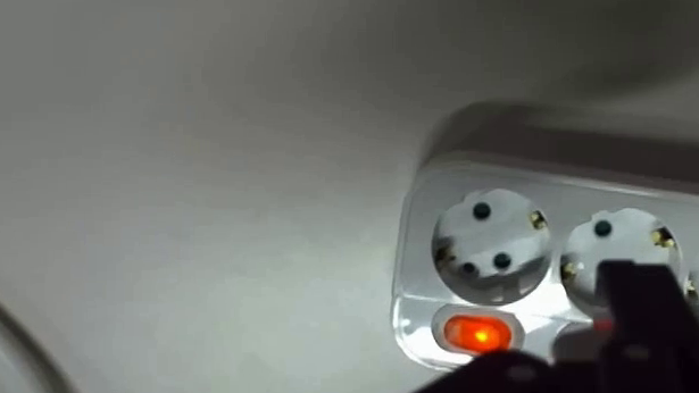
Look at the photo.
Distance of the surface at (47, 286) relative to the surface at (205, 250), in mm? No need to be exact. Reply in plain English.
Somewhere around 59 mm.
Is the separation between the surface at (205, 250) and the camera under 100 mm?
No
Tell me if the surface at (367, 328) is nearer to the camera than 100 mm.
No
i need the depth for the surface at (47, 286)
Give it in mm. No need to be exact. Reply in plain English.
The depth is 325 mm.
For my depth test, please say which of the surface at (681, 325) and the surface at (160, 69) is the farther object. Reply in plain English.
It's the surface at (160, 69).
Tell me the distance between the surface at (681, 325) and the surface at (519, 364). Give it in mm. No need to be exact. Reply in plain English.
Roughly 34 mm.
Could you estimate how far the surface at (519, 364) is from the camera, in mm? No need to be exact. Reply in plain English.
Roughly 118 mm from the viewpoint.
